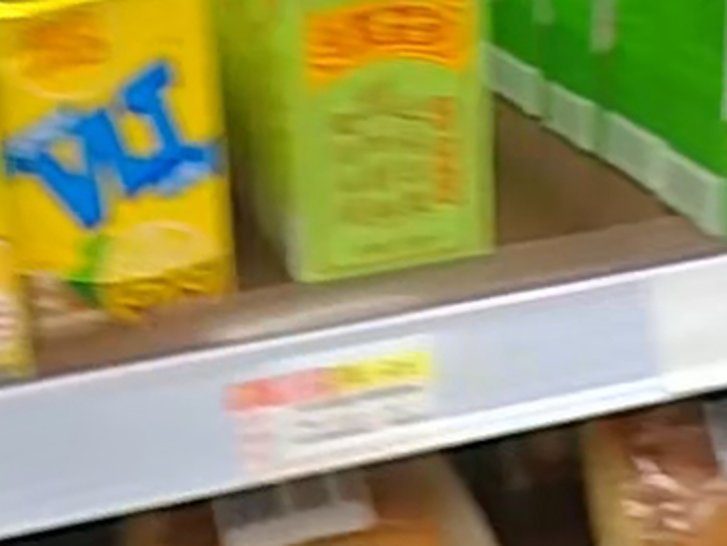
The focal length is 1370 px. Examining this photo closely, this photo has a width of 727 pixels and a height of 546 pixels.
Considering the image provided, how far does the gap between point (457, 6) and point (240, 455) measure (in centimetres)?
15.5

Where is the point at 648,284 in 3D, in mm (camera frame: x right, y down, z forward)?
(94, 4, 454)

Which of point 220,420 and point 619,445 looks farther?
point 619,445

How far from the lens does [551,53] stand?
565mm

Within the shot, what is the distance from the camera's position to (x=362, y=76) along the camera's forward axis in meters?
0.431

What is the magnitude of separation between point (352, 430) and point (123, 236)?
0.303ft

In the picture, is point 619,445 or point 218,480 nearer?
point 218,480

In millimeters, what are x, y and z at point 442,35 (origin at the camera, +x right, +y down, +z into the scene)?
(25, -75, 432)

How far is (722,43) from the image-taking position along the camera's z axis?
0.446 m

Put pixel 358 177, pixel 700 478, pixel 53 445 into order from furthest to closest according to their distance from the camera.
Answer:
pixel 700 478, pixel 358 177, pixel 53 445

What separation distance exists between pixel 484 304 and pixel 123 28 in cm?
14.2

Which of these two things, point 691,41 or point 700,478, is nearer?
point 691,41

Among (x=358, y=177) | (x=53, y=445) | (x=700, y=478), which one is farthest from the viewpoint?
(x=700, y=478)

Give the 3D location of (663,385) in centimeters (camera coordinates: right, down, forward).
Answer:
(9.9, 3.7, 45.6)

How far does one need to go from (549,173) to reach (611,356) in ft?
0.440

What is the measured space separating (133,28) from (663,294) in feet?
0.635

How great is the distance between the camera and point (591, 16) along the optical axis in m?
0.529

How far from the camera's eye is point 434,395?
1.414ft

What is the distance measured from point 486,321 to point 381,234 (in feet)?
0.150

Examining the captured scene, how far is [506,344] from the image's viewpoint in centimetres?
44.0

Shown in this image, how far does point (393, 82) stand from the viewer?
17.15 inches

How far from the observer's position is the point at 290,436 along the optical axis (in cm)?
42.1

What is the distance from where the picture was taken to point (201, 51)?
0.402 m
